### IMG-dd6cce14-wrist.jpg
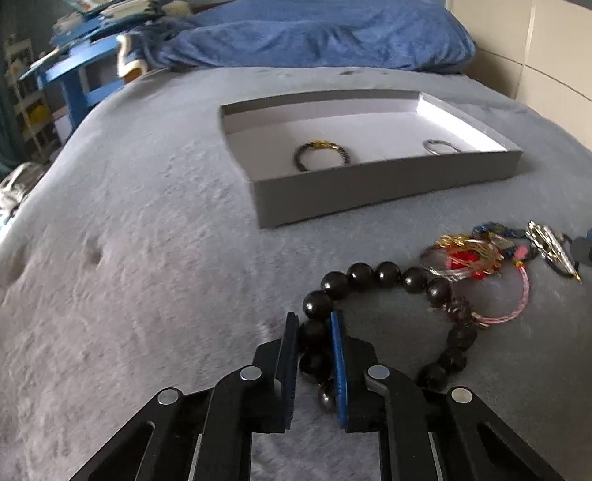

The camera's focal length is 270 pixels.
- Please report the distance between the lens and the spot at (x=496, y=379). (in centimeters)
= 9.2
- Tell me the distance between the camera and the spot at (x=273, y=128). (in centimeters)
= 29.8
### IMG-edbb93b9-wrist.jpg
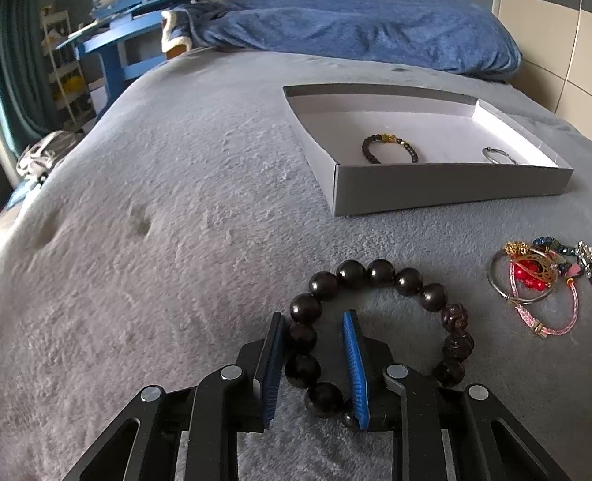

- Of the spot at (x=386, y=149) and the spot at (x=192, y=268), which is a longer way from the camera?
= spot at (x=386, y=149)
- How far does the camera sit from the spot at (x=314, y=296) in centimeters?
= 12.3
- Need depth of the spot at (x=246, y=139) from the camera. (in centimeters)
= 25.0
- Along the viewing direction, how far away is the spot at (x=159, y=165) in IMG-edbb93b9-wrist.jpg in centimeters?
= 22.5
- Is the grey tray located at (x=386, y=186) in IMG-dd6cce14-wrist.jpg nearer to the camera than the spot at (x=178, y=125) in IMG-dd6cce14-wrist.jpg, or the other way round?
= grey tray located at (x=386, y=186) in IMG-dd6cce14-wrist.jpg
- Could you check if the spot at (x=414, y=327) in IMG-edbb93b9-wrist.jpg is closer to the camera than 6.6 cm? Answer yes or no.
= no
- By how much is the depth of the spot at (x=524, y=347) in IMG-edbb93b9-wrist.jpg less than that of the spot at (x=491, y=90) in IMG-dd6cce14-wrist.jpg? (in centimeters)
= 60.4
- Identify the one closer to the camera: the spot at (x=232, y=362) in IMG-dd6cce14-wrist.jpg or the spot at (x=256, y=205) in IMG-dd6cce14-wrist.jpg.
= spot at (x=232, y=362) in IMG-dd6cce14-wrist.jpg
